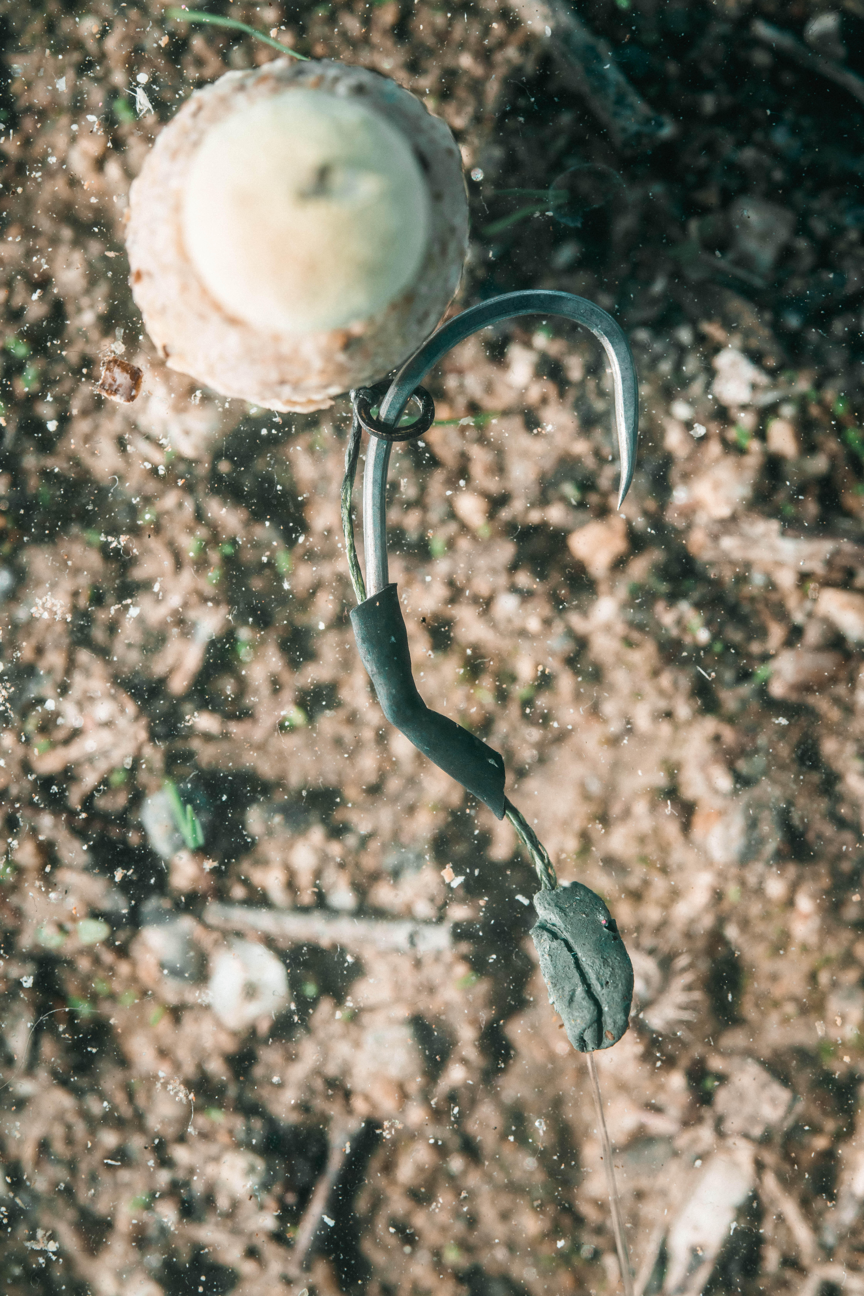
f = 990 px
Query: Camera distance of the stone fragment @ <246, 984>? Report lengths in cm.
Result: It's 5.2cm away.
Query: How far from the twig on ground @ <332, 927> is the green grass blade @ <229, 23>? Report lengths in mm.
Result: Close to 47mm.
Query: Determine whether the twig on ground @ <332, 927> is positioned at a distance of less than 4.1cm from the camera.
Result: No
